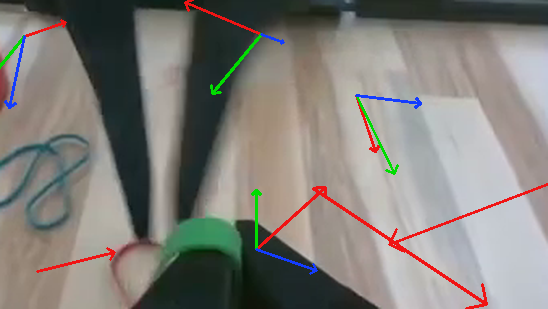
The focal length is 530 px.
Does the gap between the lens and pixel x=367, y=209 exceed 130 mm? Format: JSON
{"estimate": true}
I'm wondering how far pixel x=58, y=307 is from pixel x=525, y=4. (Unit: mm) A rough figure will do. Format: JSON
{"estimate_mm": 446}
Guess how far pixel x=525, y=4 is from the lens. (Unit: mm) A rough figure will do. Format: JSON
{"estimate_mm": 488}
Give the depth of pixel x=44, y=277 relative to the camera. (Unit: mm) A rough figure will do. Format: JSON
{"estimate_mm": 258}
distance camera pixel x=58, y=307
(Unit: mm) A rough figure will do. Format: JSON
{"estimate_mm": 249}
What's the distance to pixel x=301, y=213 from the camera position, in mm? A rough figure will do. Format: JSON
{"estimate_mm": 313}
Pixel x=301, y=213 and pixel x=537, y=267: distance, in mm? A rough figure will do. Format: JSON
{"estimate_mm": 126}
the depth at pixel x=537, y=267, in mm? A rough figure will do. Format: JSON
{"estimate_mm": 308}
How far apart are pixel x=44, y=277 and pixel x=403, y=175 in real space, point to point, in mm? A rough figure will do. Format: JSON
{"estimate_mm": 220}
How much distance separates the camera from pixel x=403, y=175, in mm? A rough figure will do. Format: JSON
{"estimate_mm": 344}
